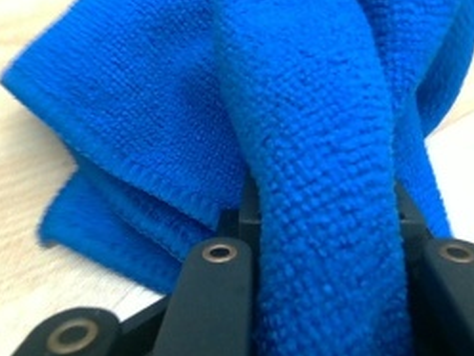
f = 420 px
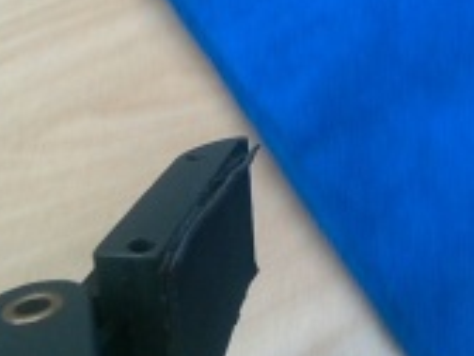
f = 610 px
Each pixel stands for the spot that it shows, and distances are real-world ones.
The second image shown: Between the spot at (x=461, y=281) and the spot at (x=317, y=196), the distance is 5 centimetres.
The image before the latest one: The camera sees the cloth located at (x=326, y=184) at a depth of 7 centimetres.
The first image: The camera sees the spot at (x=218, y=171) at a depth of 10 centimetres.
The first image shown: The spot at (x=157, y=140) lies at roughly 10 centimetres from the camera.
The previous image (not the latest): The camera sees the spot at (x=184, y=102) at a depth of 10 centimetres.
